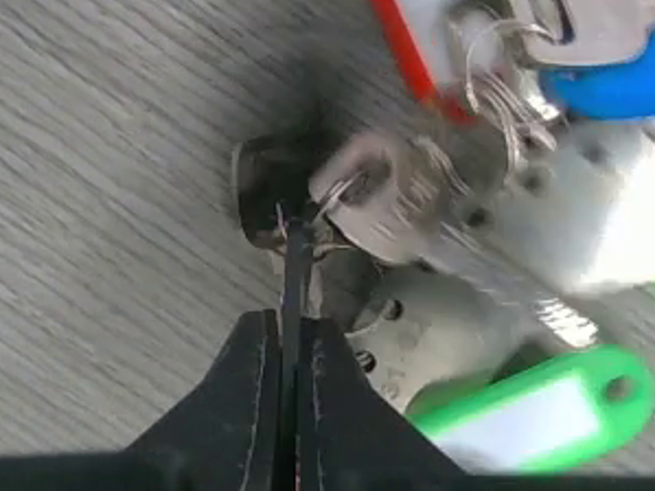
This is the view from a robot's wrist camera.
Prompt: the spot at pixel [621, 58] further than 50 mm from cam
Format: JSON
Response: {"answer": true}

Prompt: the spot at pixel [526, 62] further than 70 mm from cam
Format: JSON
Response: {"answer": true}

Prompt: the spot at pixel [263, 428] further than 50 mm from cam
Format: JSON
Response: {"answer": true}

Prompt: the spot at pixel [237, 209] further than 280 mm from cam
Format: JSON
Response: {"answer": false}

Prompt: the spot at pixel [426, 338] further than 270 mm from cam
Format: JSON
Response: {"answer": false}

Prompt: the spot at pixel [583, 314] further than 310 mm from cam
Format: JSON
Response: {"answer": false}

